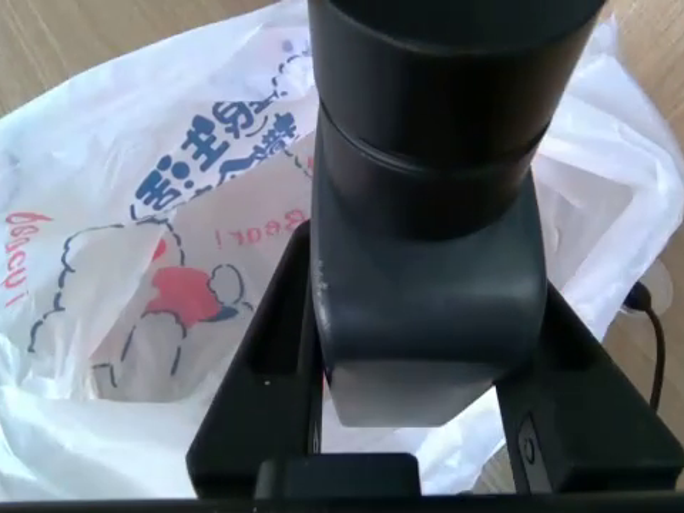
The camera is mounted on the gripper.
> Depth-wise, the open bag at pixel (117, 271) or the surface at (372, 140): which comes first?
the surface at (372, 140)
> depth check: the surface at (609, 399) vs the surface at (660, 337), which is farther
the surface at (660, 337)
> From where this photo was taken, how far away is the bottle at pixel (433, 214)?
7.0 cm
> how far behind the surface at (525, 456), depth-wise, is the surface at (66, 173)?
12.1 cm
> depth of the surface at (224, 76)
23.4 cm
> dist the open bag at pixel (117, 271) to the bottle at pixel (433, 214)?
26.3 cm
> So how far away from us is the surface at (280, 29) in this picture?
21.8 cm
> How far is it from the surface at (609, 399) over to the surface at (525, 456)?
1.8 cm
